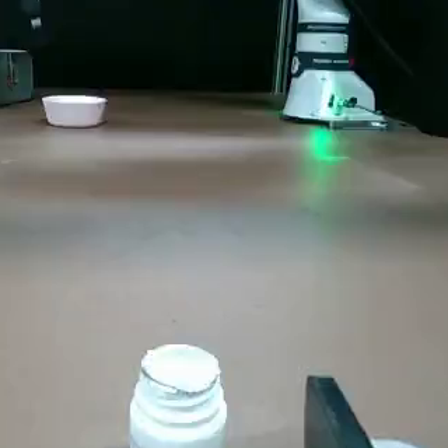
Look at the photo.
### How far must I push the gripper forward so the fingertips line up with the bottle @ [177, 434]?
I'd say 0.6 in.

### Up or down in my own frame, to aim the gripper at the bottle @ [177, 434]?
Move down.

